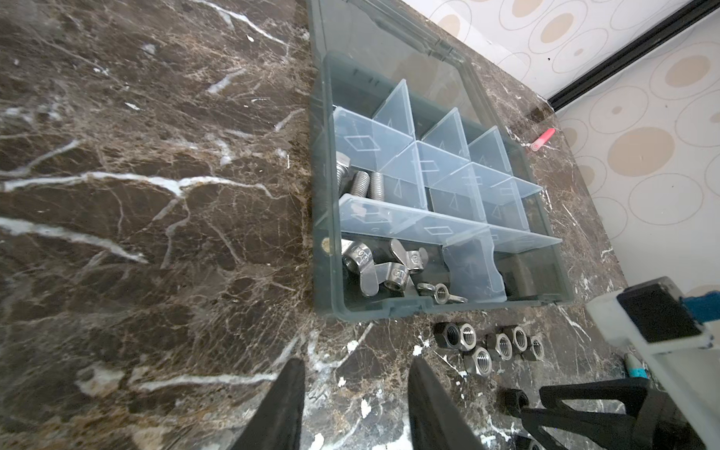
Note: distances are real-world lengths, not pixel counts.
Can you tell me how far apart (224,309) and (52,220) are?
3.73 inches

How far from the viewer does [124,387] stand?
12.5 centimetres

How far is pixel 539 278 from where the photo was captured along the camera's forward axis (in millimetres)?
323

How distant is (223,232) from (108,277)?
59mm

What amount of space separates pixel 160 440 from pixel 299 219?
13.9 centimetres

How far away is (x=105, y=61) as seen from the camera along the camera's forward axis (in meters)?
0.168

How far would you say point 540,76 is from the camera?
2.180 feet

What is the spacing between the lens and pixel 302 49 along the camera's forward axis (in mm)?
268

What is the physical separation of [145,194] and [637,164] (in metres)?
0.897

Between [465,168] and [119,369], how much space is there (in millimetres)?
286

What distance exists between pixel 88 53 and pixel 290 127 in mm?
132

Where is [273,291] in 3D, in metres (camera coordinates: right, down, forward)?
(-0.059, 0.042, 0.176)

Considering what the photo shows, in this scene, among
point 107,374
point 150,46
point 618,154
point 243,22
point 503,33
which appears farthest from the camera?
point 618,154

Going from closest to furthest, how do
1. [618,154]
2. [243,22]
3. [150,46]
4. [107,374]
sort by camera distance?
[107,374] → [150,46] → [243,22] → [618,154]

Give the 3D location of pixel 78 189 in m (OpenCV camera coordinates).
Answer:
(-0.155, -0.018, 0.140)

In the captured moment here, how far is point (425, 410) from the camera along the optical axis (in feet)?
0.242

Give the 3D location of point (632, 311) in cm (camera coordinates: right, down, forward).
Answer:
(18.2, 5.4, 17.5)

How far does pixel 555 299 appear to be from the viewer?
0.275m

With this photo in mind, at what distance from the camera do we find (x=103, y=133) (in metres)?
0.154

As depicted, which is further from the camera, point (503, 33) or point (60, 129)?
point (503, 33)

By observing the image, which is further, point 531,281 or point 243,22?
point 531,281

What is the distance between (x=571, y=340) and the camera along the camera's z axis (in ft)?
1.175

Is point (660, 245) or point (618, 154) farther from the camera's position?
point (618, 154)
